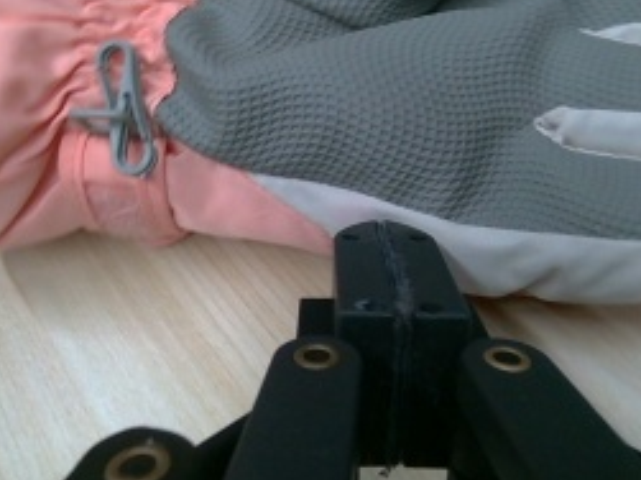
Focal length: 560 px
Q: Compared with the point at [289, 417], is the point at [392, 126] closer to the camera?
A: No
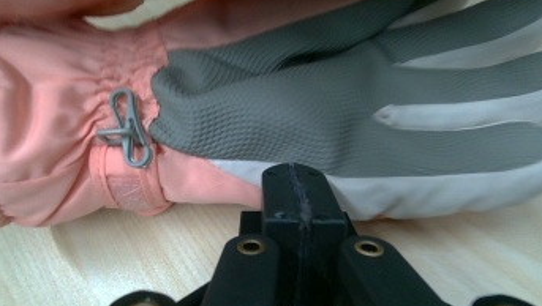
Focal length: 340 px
Q: Compared with the point at [237, 286], is the point at [438, 89] closer to the camera?
A: No
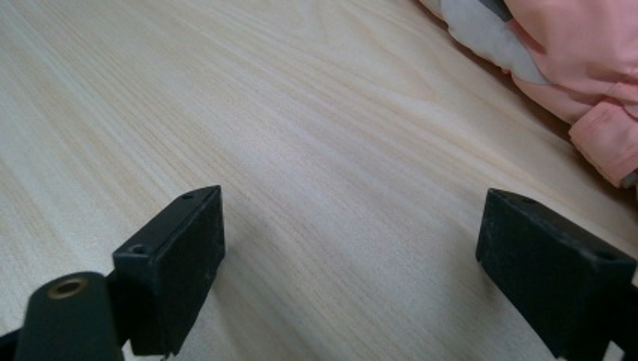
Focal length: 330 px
Q: Compared with the point at [446, 295], is the point at [586, 342] closer to the camera?
A: Yes
